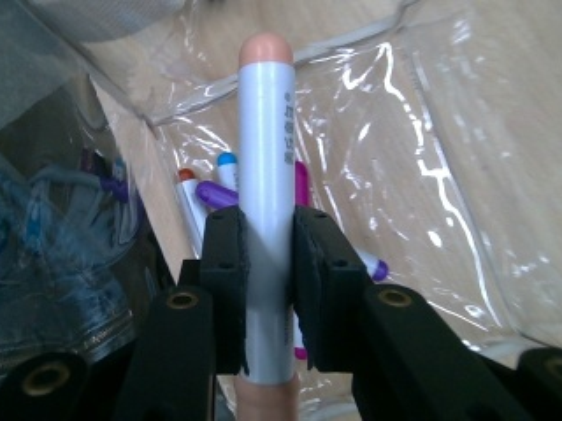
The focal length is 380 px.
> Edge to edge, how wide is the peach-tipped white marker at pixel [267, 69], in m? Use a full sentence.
Side to side, the width of the peach-tipped white marker at pixel [267, 69] is about 0.014 m.
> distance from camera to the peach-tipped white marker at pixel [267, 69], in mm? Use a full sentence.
The z-distance from the camera to the peach-tipped white marker at pixel [267, 69] is 102 mm.
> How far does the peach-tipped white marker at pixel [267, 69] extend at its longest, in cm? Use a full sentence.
Measured end to end, the peach-tipped white marker at pixel [267, 69] is approximately 9.6 cm.
